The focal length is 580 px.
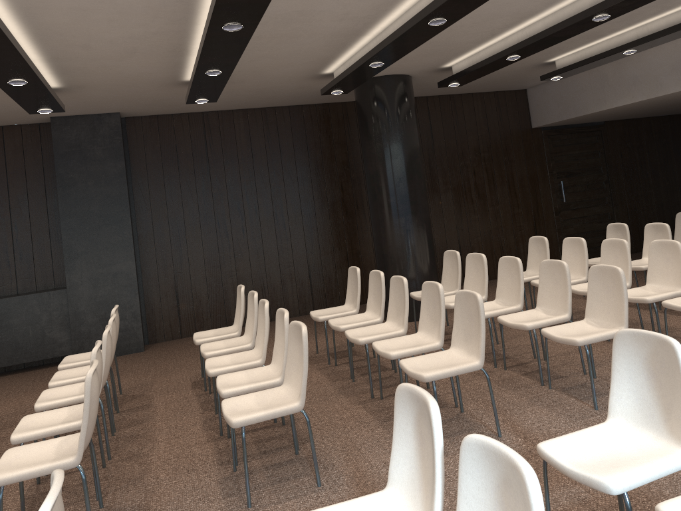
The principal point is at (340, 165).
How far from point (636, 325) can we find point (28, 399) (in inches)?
246

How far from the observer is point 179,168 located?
830 cm

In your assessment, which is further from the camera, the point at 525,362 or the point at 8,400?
the point at 8,400

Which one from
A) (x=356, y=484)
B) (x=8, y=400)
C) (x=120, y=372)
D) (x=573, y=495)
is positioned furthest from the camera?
(x=120, y=372)

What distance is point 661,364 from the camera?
2508 millimetres

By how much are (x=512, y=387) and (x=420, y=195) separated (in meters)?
3.25

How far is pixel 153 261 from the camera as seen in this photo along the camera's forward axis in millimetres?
8083

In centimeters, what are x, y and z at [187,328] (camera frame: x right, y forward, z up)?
(-214, 814, -227)

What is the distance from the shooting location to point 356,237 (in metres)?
9.03

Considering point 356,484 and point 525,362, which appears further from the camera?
point 525,362

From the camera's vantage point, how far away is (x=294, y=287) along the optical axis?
8652 mm

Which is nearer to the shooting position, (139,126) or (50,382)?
(50,382)

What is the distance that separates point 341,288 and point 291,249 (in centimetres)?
98

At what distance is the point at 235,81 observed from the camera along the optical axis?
680cm

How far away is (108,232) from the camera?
7.58 metres

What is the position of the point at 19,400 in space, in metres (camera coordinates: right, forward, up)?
(-3.31, 6.02, -2.42)

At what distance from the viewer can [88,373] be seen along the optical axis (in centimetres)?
315

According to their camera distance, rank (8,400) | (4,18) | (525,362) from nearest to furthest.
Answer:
(4,18), (525,362), (8,400)

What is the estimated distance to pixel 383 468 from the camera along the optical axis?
3515mm

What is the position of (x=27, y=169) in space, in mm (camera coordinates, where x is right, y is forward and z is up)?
(-4139, 7709, -51)

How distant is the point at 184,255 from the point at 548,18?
5.62m

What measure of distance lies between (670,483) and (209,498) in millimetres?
2514

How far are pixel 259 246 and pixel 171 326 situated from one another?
1621 mm
